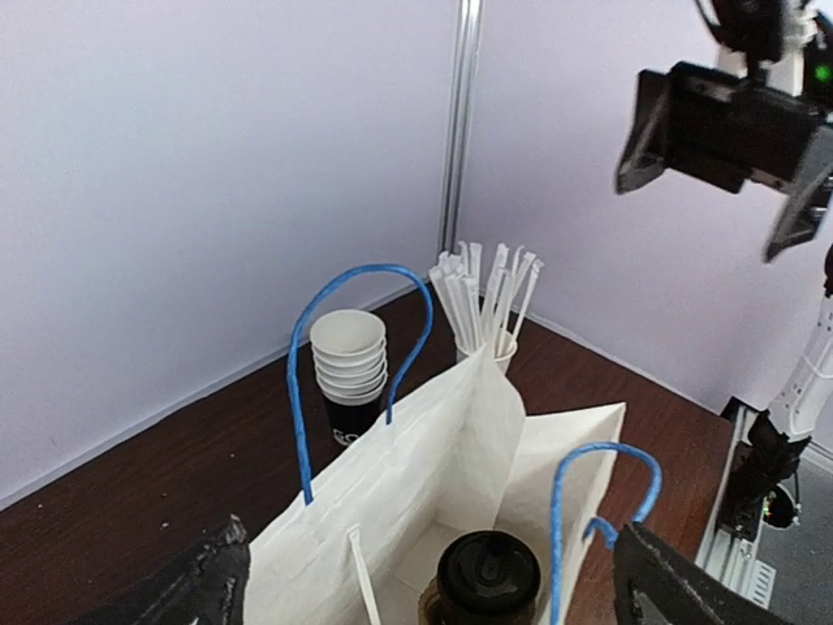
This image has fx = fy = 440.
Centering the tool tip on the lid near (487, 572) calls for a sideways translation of 47 millimeters to the right.
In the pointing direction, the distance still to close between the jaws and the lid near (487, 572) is 145 millimeters.
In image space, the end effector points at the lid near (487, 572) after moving down.
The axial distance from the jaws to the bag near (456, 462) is 255 millimeters.
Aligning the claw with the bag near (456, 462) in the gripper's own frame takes 24 millimeters to the right and 202 millimeters down.
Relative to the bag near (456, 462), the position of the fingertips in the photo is lower.
